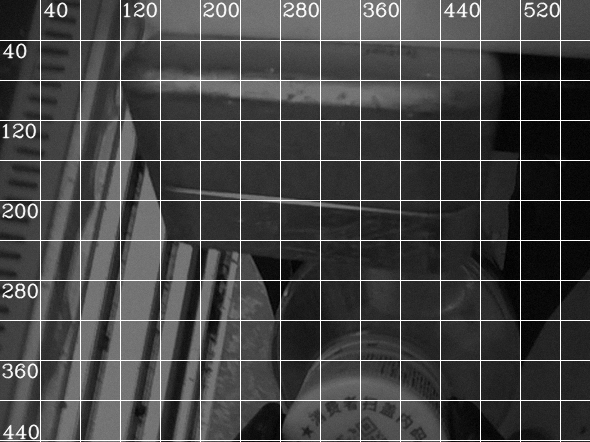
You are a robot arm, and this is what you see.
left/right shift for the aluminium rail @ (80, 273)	left 7 inches
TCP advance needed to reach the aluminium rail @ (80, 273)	8 inches
